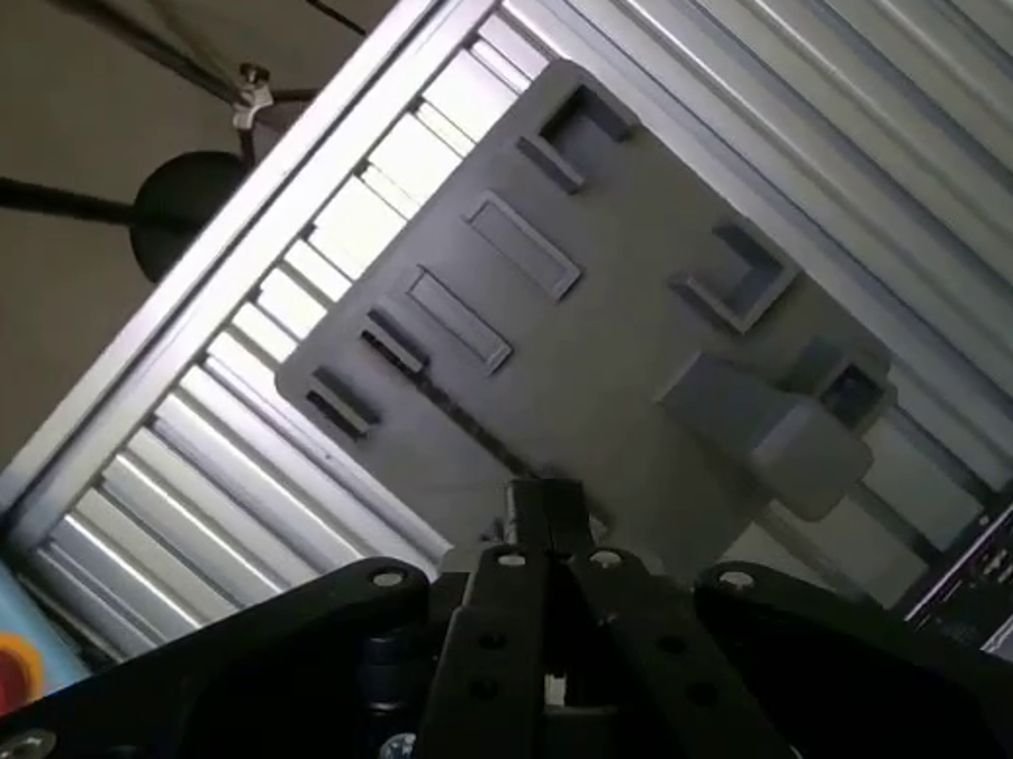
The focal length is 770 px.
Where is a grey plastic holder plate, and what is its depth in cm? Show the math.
Position in the image: (510, 341)
Endpoints: (416, 216), (753, 516)
Apparent size = √((753 − 416)² + (516 − 216)²) = 451 px
Real size ≈ 21.5 cm
Depth = focal length × real size / apparent size = 770 × 21.5 / 451 = 36.7 cm
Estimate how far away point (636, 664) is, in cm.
8.5
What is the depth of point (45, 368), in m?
1.168
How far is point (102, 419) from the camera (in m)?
0.369
